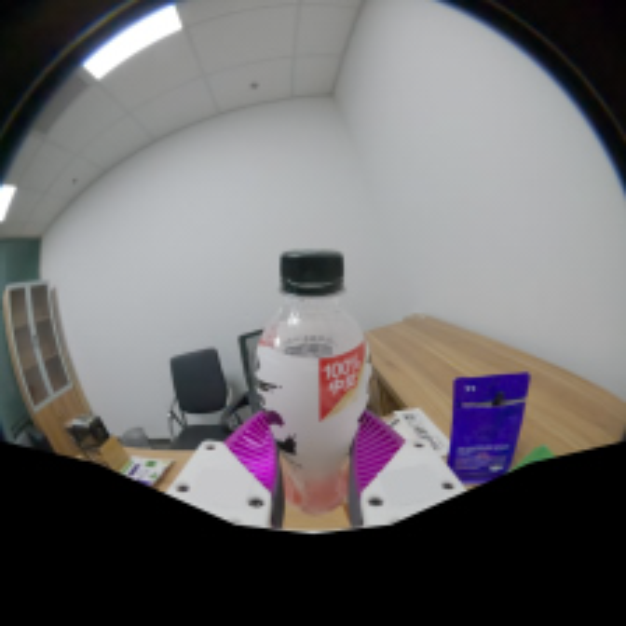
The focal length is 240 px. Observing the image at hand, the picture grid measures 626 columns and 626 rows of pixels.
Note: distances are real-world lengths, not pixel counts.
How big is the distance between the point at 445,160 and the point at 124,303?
86.14 inches

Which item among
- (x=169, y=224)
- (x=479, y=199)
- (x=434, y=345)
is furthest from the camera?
(x=169, y=224)

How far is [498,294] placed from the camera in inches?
26.46

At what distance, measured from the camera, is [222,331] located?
5.111 ft

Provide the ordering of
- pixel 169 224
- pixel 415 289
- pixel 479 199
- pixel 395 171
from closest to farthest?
1. pixel 479 199
2. pixel 395 171
3. pixel 415 289
4. pixel 169 224

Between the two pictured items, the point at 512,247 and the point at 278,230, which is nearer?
the point at 512,247

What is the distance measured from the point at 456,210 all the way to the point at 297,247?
39.30 inches

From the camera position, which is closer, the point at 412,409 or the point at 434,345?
the point at 412,409

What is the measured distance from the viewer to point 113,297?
1.46 m

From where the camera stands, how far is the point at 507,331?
0.66 metres

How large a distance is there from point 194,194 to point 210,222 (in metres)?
0.27

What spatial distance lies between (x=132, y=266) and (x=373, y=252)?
176.2cm

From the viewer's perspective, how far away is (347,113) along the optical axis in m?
1.30

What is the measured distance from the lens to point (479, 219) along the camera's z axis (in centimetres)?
66.5

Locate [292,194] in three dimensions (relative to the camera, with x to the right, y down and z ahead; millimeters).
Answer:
(-141, -773, 1471)

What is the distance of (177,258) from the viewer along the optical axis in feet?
4.83

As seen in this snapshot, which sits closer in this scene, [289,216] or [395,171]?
[395,171]

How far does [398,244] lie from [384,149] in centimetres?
57.9

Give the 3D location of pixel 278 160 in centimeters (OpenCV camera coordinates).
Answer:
(-24.2, -103.6, 142.9)

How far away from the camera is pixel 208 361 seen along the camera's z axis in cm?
133.2

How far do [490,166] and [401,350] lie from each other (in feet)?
2.51

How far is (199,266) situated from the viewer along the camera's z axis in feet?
4.89

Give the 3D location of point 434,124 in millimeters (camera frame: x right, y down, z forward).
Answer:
(476, -739, 643)
